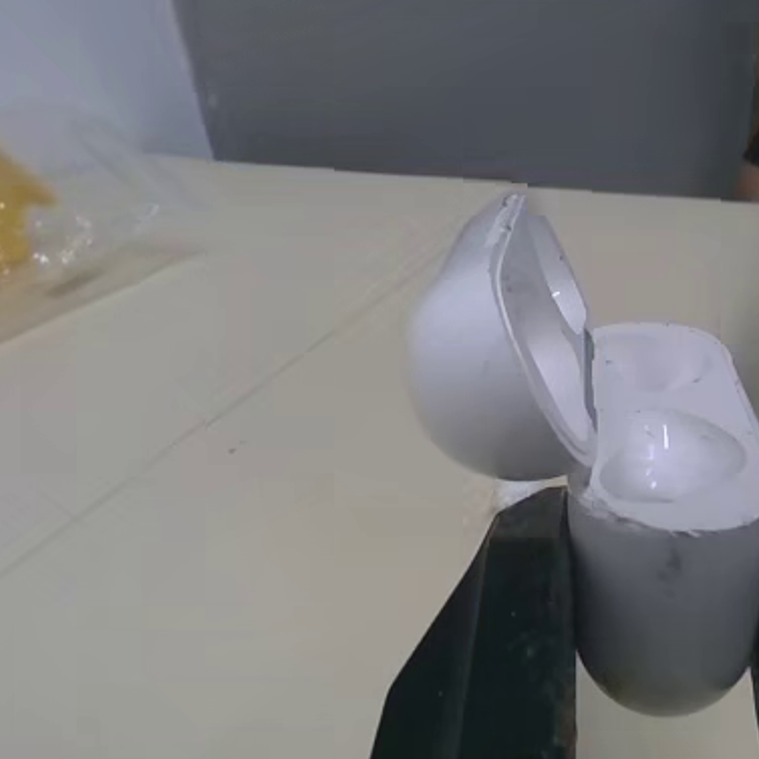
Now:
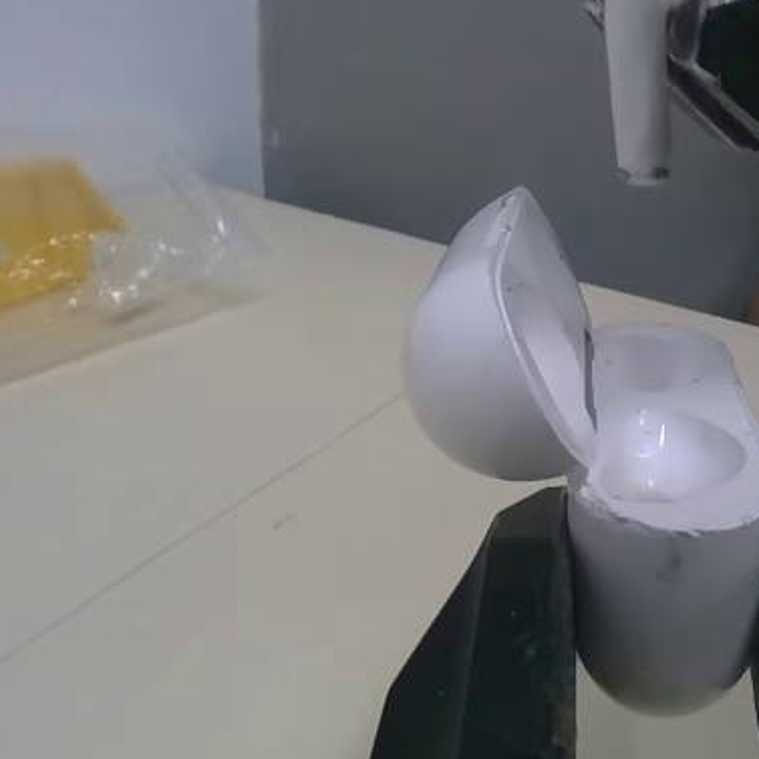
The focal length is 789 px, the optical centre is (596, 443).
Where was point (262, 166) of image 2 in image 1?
[197, 126]
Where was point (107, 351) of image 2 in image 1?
[50, 323]
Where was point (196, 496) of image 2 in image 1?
[148, 444]
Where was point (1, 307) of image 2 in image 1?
out of view
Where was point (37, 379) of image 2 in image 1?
out of view
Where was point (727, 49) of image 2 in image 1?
moved
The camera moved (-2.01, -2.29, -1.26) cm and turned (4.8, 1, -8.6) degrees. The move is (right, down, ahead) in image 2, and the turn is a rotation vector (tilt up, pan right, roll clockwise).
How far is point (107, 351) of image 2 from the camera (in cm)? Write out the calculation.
Match in image 1: (50, 323)
Lens distortion: too large to triangulate
Depth by eye: about 42.8 cm
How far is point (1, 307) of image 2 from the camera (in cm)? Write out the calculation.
Match in image 1: out of view, so can't triangulate
Depth by eye: about 41.5 cm
